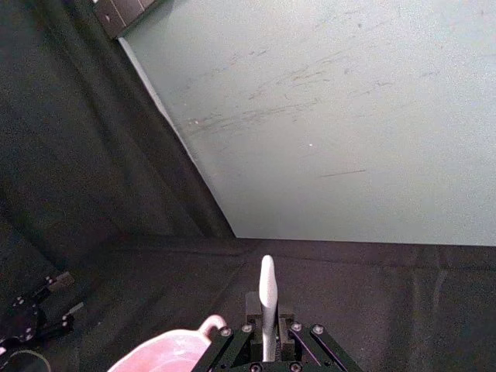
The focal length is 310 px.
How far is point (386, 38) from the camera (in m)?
0.532
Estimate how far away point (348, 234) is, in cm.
83.3
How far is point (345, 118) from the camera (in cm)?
65.4
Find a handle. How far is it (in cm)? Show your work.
Location: (214, 321)
Edge pixels: (200, 332), (223, 317)
Size in pixels = √((223 - 200)² + (332 - 317)²) = 27 px
Real size ≈ 3.1 cm
Depth = focal length · real size / size in pixels = 310 · 3.1 / 27 = 35.6 cm
